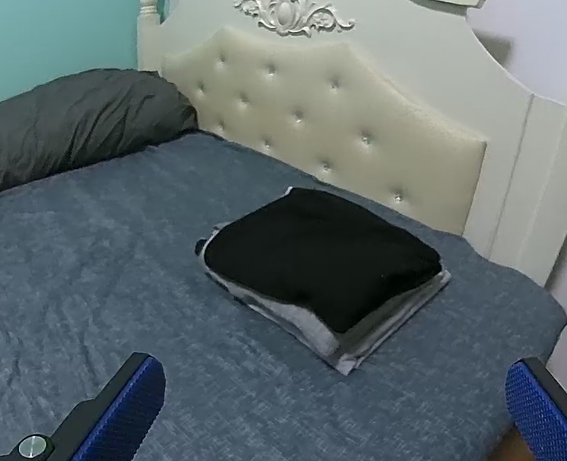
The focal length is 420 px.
Where along the depth axis is the padded cream headboard @ (333, 102), counting from the camera? [millimeters] Answer in a sentence.
Answer: The z-distance from the camera to the padded cream headboard @ (333, 102) is 889 millimeters.
Which one's further back, pixel (146, 288) or pixel (261, 168)? Answer in a sentence.
Answer: Out of pixel (146, 288) and pixel (261, 168), the one further from the camera is pixel (261, 168).
How far does pixel (461, 145) lie from the point of view of this shot? [millimeters] Tell me briefly.
Answer: Pixel (461, 145) is at a depth of 719 millimeters.
How far off is the long dark grey rolled duvet @ (47, 136) from whoever took this picture? [millimeters] Answer in a sentence.
Answer: As far as I can tell, the long dark grey rolled duvet @ (47, 136) is 963 millimeters from the camera.
Can you tell if the bed @ (210, 449) is closer to the camera than pixel (357, 320)?
Answer: yes
Is it pixel (491, 7) or pixel (267, 84) that's farther from the camera? Answer in a sentence.
Answer: Out of pixel (491, 7) and pixel (267, 84), the one further from the camera is pixel (267, 84).
The bed @ (210, 449) to the long dark grey rolled duvet @ (47, 136), how far? [millimeters] Answer in a sentence.
Answer: The actual distance between the bed @ (210, 449) and the long dark grey rolled duvet @ (47, 136) is close to 903 millimeters.
